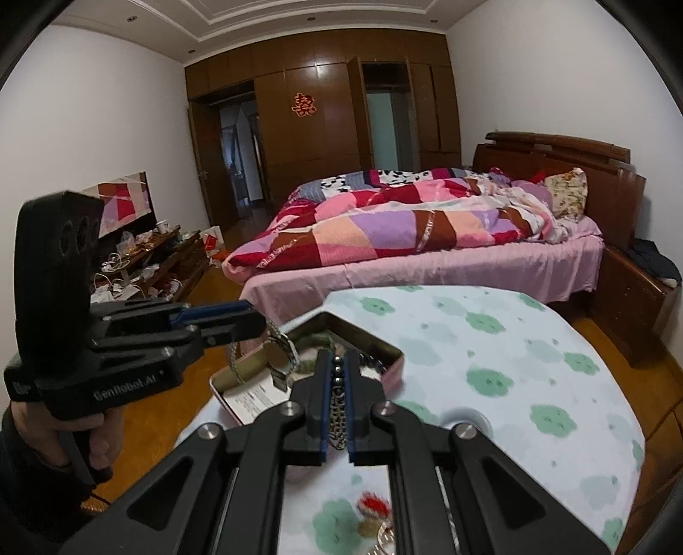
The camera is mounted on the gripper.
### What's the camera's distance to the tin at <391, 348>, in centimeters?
31

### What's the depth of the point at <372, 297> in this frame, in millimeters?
477

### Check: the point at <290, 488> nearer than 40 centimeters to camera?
yes

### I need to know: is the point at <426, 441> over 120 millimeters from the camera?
no

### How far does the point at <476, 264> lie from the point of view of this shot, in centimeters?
91

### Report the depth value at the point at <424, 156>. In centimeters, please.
290

